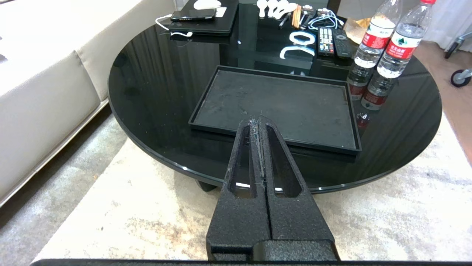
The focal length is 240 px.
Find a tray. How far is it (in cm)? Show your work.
Pixel: (305, 102)
Edge pixels: (201, 97), (355, 119)
Apparent span = sqrt((355 - 201)**2 + (119 - 97)**2) = 156 px
Physical span ~ 36.8 cm
Depth = focal length * physical span / apparent span = 240 * 36.8 / 156 = 56.6 cm
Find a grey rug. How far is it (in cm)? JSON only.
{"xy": [399, 218], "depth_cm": 86.3}
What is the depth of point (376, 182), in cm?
96.8
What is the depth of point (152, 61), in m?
0.725
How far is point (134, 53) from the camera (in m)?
0.755
